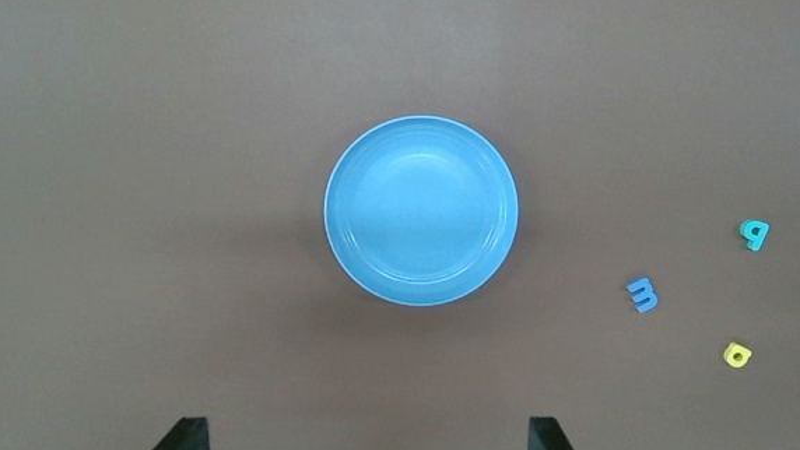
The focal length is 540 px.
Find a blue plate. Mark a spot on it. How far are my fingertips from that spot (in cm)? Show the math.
Where the fingertips would meet: at (370, 428), depth ~ 16.4 cm
Blue plate: at (420, 193), depth ~ 56.7 cm
Ahead = object depth - fingertip depth = 56.7 - 16.4 = 40.3 cm
Right of the fingertips ~ 2.7 cm
Down from the fingertips ~ -9.4 cm
Straight-line distance = sqrt(ahead**2 + right**2 + down**2) = sqrt(40.3**2 + 2.7**2 + (-9.4)**2) = 41.5 cm
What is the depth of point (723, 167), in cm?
57.0
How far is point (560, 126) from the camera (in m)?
0.561
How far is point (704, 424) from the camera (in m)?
0.627
